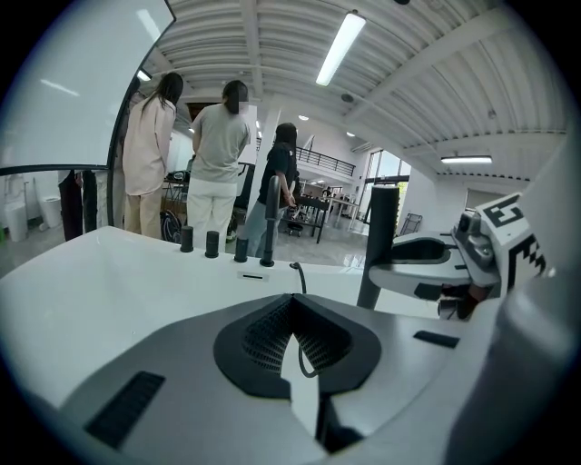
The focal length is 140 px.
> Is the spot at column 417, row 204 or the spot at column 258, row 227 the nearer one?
the spot at column 258, row 227
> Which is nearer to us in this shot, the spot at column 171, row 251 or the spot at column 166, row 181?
the spot at column 171, row 251
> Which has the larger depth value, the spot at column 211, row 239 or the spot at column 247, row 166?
the spot at column 247, row 166
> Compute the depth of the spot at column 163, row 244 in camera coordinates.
39.2 centimetres
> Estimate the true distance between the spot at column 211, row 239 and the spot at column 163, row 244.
20.8 centimetres
